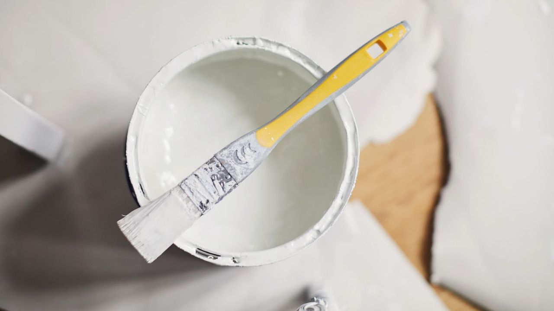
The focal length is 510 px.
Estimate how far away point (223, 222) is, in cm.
40.0
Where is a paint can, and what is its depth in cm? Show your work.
Pixel: (225, 115)
Edge pixels: (165, 65), (323, 233)
Size in pixels = √((323 − 165)² + (233 − 65)²) = 231 px
True size ≈ 17.8 cm
Distance from the camera = focal length × true size / size in pixels = 510 × 17.8 / 231 = 39.3 cm
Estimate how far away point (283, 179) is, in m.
0.421
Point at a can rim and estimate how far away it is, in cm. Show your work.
Pixel: (337, 103)
Edge pixels: (169, 61), (322, 234)
Size in pixels = √((322 − 169)² + (234 − 61)²) = 231 px
True size ≈ 15.7 cm
Distance from the camera = focal length × true size / size in pixels = 510 × 15.7 / 231 = 34.7 cm
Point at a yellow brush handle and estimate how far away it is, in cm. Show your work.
Pixel: (333, 82)
Edge pixels: (258, 142), (407, 25)
Size in pixels = √((407 − 258)² + (142 − 25)²) = 189 px
True size ≈ 12.6 cm
Distance from the camera = focal length × true size / size in pixels = 510 × 12.6 / 189 = 34.0 cm
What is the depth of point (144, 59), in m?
0.451
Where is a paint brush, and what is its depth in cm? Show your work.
Pixel: (243, 154)
Edge pixels: (133, 245), (407, 26)
Size in pixels = √((407 − 133)² + (245 − 26)²) = 351 px
True size ≈ 23.3 cm
Distance from the camera = focal length × true size / size in pixels = 510 × 23.3 / 351 = 33.9 cm
